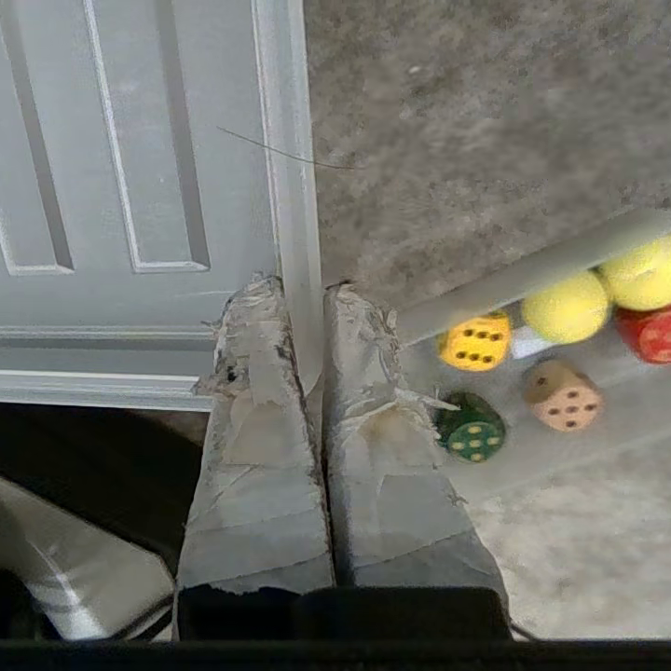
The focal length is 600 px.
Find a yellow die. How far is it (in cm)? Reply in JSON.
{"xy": [475, 343], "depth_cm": 51.7}
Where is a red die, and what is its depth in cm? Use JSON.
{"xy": [662, 334], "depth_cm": 50.0}
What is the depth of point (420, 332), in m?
0.508
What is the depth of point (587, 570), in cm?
68.2
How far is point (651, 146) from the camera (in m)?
0.490
